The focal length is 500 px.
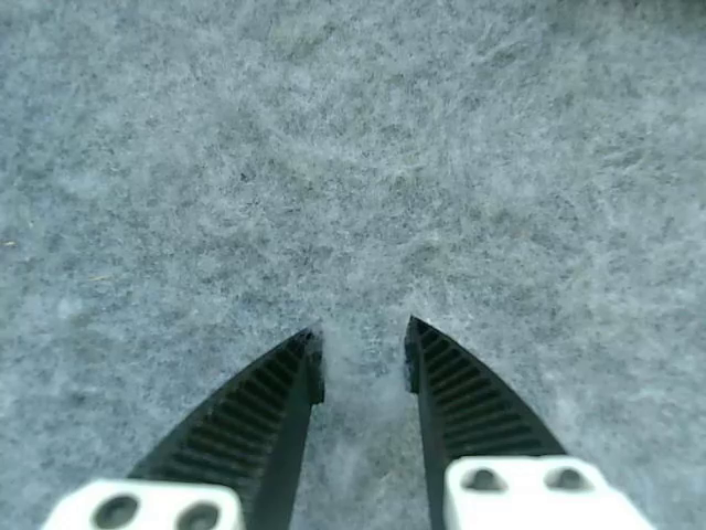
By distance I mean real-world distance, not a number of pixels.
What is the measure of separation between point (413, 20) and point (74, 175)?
0.10 meters

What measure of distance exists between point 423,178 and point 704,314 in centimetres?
7.8

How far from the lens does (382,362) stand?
0.419 ft

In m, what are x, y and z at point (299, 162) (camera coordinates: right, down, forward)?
(-0.014, -0.027, 0.134)

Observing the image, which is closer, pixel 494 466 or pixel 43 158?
pixel 494 466

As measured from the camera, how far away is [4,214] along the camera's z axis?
13.8 centimetres

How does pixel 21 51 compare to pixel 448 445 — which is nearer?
pixel 448 445

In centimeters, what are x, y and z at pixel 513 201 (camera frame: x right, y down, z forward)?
(4.2, -1.6, 13.0)

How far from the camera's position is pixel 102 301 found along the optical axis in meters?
0.13

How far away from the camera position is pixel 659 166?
12.9 cm

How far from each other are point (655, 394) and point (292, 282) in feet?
0.31

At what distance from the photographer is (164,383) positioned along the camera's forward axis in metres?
0.13

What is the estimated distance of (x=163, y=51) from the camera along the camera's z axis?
0.14 meters

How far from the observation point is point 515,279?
0.420 ft

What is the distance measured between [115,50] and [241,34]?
0.118 feet

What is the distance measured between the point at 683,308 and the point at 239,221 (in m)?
0.12

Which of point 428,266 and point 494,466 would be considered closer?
point 494,466

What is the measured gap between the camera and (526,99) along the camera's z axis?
133 millimetres

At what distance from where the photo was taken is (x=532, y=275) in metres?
0.13

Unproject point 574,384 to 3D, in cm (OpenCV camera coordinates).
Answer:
(5.5, 3.0, 12.4)
